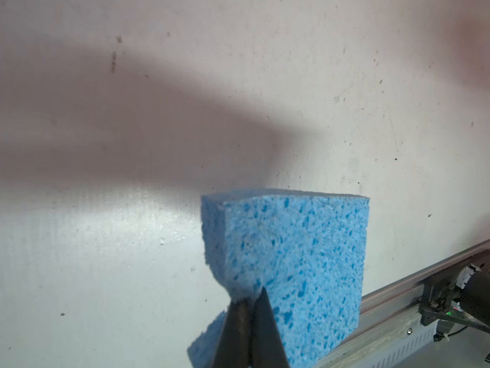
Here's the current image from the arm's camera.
How far apart are the jaw tips and the thin speckled blue sponge @ (283,240)? (Unit: m) Round it. Just the number. 0.03
